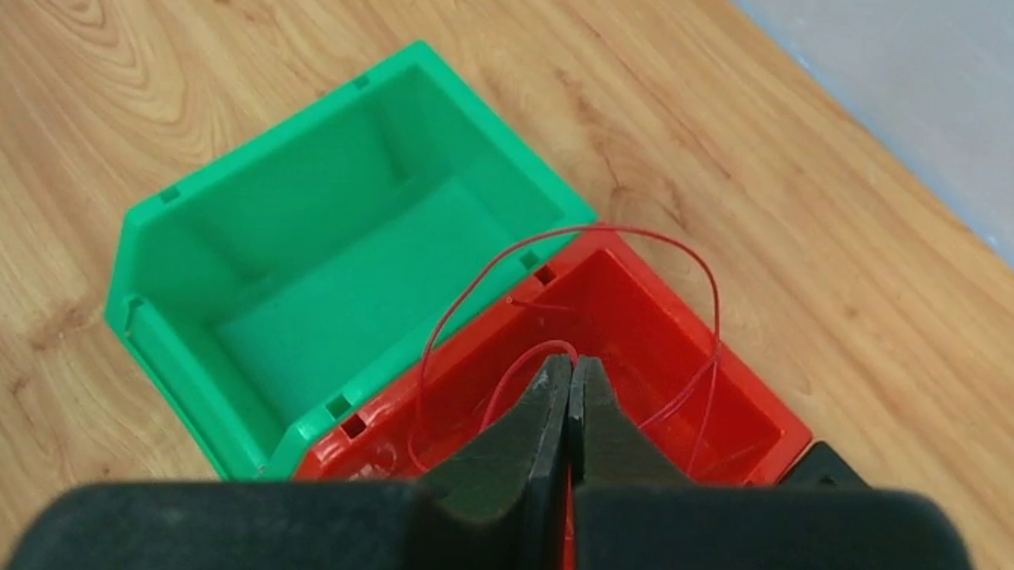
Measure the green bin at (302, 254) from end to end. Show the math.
Real size: about 18.2 cm
Opposite edges: (158, 386), (487, 109)
Apparent size = sqrt((487 - 158)^2 + (386 - 109)^2) = 430 px
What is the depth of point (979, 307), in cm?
36.1
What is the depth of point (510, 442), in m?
0.092
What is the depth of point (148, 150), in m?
0.348
